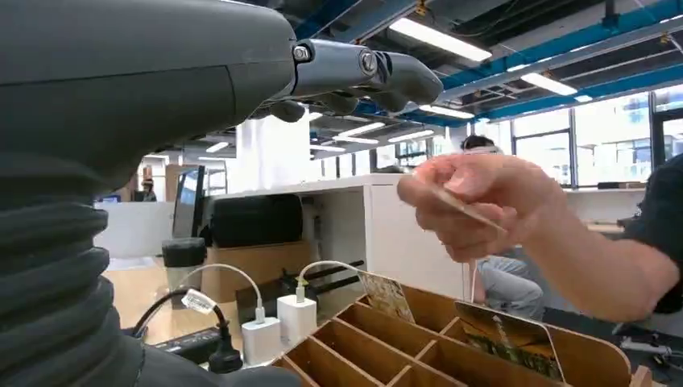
how far is the point at <243, 222> from the point at <377, 370> in real life
Answer in millimetres. Just the number.
568
For the point at <243, 222> and the point at <400, 307>, which is farther from the camera?
point at <243, 222>
Please compare the point at <530, 304> and the point at <406, 322> and say which is nearer to the camera.
point at <406, 322>
Need the closer of the point at <611, 355> and the point at <398, 313> to the camera.
point at <611, 355>
Report the depth value at the point at <377, 370>. Answer in millimetres. Just the number.
246
Any idea how far the point at <398, 313> is from the point at <406, 322> in millimetres? Just the number.
11
Measure the point at <530, 304> to the point at <611, 355>, straight line. Answer in millimetres. Just the number.
1600
